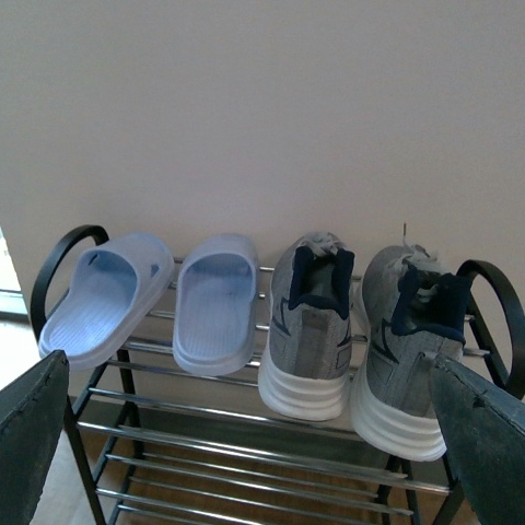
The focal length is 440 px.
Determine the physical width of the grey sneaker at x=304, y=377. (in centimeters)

Approximately 7.1 cm.

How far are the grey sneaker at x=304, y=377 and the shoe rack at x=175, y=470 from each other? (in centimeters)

approx 62.8 cm

